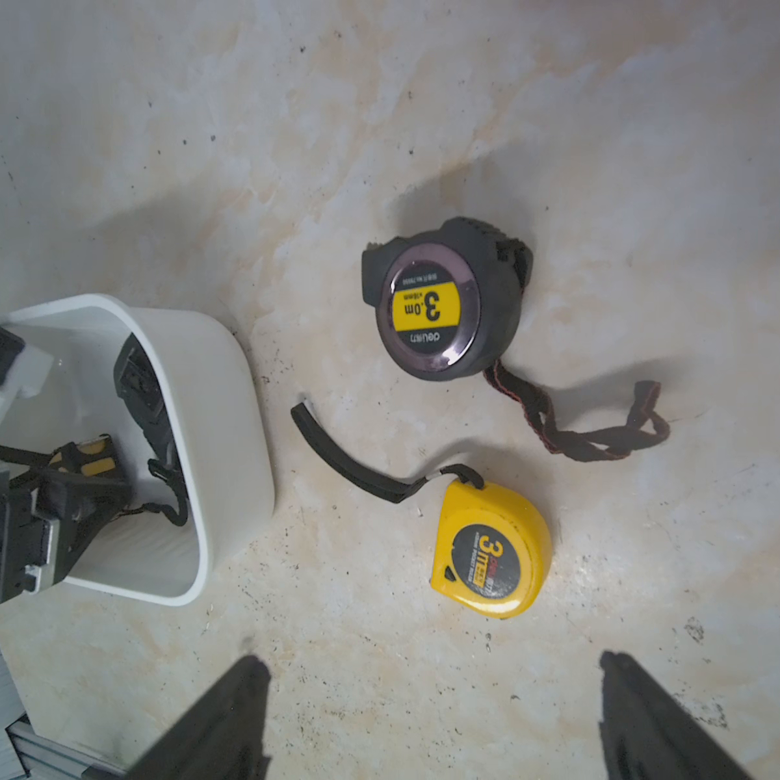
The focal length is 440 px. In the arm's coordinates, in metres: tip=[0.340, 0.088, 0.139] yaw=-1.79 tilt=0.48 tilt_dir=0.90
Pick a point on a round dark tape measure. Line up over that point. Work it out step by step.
Round dark tape measure: at (443, 280)
Where the gripper would land: (557, 460)
Gap right in the image ≈ -0.041 m
Gap up in the image ≈ 0.077 m
Image right, in the arm's axes = (cos(yaw), sin(yaw)) = (cos(-1.79), sin(-1.79)) = (-0.217, -0.976)
Image up, in the arm's axes = (-sin(yaw), cos(yaw)) = (0.976, -0.217)
Move = gap right · image right + gap up · image up = -0.041 · (-0.217, -0.976) + 0.077 · (0.976, -0.217) = (0.084, 0.023) m
Target = tip + move = (0.340, 0.088) + (0.084, 0.023) = (0.424, 0.111) m
Distance to move = √(0.084² + 0.023²) = 0.087 m
Lined up already (within 0.02 m)? 0.087 ≥ 0.02, so no
